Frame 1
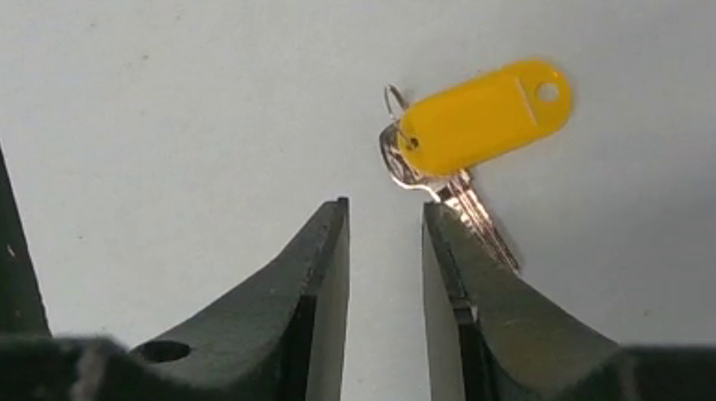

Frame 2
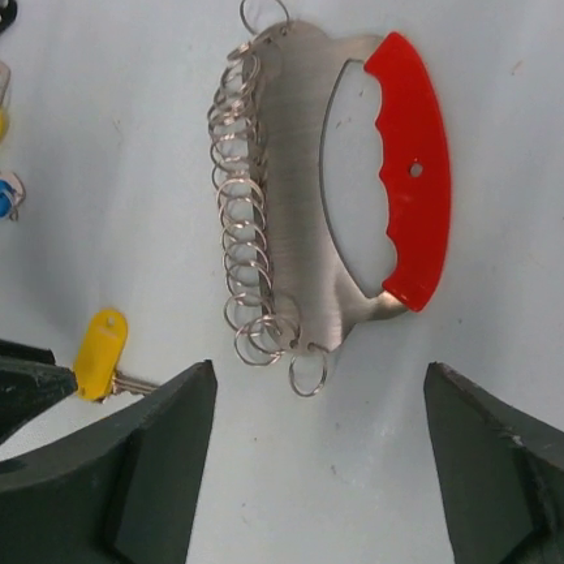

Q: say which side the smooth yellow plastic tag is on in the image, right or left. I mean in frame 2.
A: Left
